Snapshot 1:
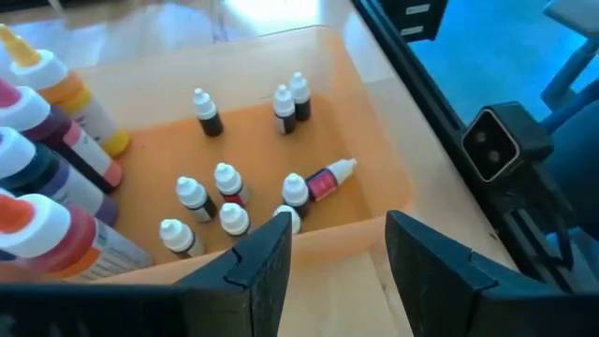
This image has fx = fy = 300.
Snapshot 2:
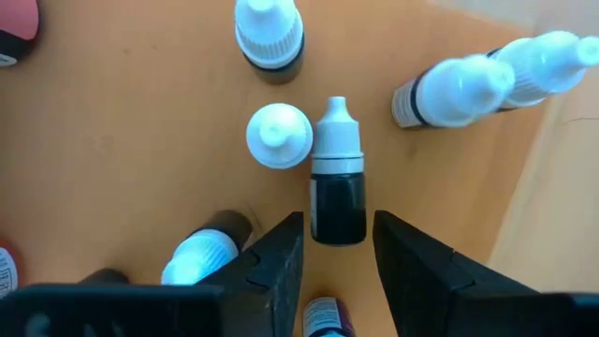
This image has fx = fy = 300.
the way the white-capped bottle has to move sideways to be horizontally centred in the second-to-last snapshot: right.
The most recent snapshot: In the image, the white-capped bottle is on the right.
